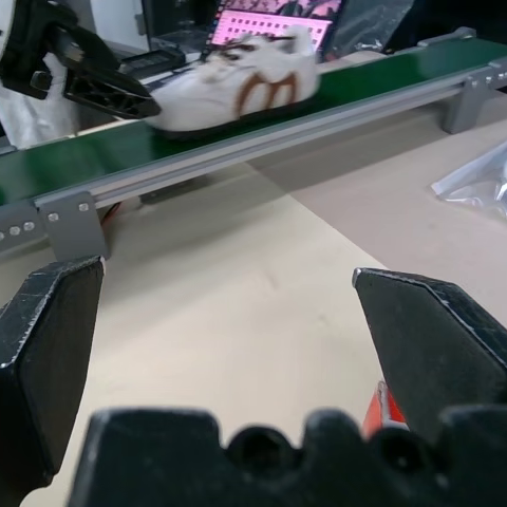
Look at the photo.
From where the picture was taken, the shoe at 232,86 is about 33.4 centimetres away.
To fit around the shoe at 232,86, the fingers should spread 5.8 centimetres.
